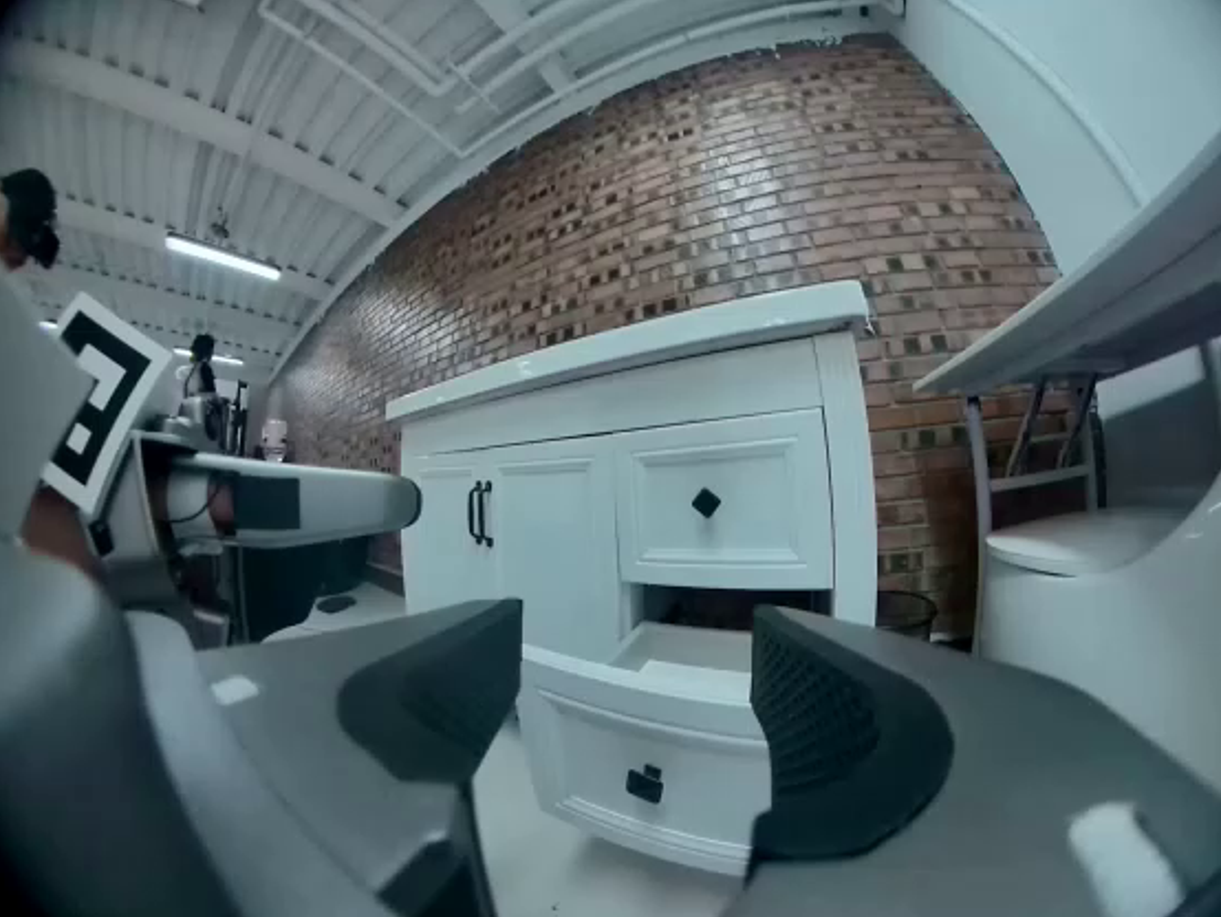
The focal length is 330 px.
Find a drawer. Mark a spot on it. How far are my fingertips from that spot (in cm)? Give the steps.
Where the fingertips would meet: pixel (612, 602), depth ≈ 10.7 cm
Drawer: pixel (726, 503), depth ≈ 40.6 cm
Forward = object depth - fingertip depth = 40.6 - 10.7 = 29.9 cm
Right of the fingertips ≈ 12.4 cm
Down from the fingertips ≈ 2.0 cm
Distance = √(forward² + right² + down²) = √(29.9² + 12.4² + 2.0²) = 32.4 cm
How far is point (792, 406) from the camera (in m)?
0.378
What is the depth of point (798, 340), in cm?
37.7
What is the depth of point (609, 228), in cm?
108.8
